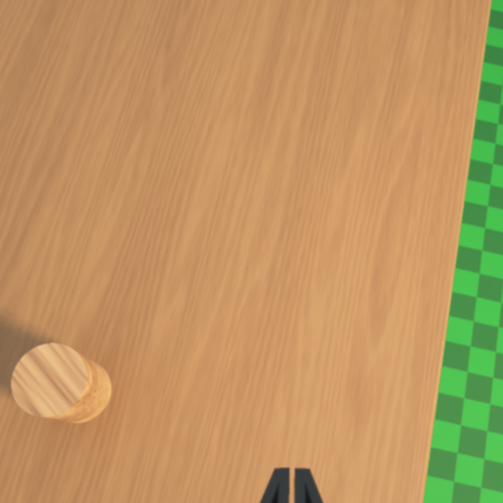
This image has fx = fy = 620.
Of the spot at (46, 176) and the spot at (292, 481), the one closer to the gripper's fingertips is the spot at (292, 481).
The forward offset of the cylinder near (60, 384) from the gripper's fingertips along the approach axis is 17 cm.
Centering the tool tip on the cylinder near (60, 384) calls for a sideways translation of 11 cm to the left.
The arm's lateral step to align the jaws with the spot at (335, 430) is 2 cm to the right.
